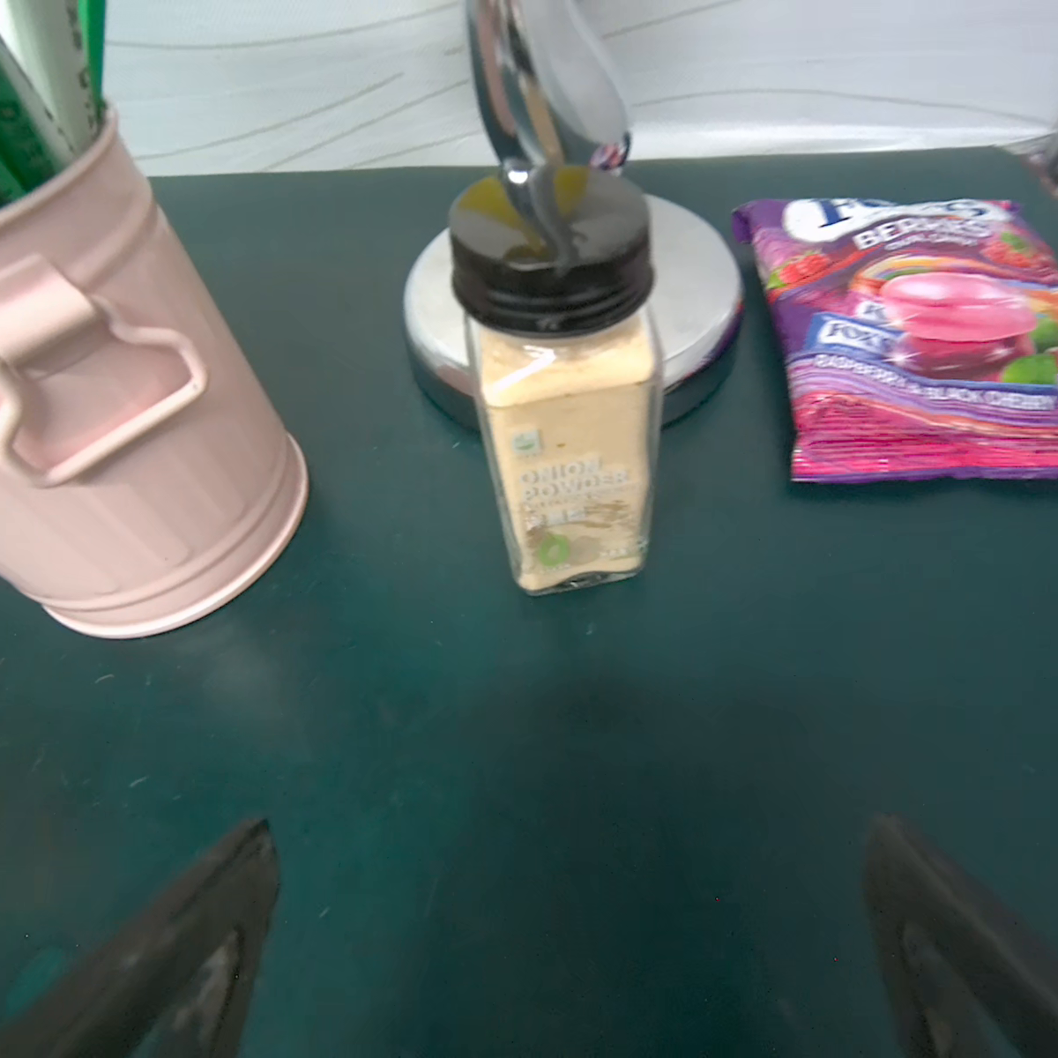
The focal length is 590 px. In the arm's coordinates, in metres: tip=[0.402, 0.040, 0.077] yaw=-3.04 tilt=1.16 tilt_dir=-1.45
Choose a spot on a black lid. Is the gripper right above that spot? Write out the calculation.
Black lid: at (551, 273)
Where the gripper would land: (563, 927)
Error right in the picture ≈ -0.001 m
Error up in the picture ≈ 0.099 m
Picture right, in the arm's axes = (cos(yaw), sin(yaw)) = (cos(-3.04), sin(-3.04)) = (-0.995, -0.101)
Picture up, in the arm's axes = (-sin(yaw), cos(yaw)) = (0.101, -0.995)
Move = error right * picture right + error up * picture up = -0.001 * (-0.995, -0.101) + 0.099 * (0.101, -0.995) = (0.011, -0.098) m
Target = tip + move = (0.402, 0.040) + (0.011, -0.098) = (0.413, -0.058) m
Length of the move = sqrt(0.011^2 + (-0.098)^2) = 0.099 m
Lined up (within 0.02 m)? 0.099 >= 0.02, so no
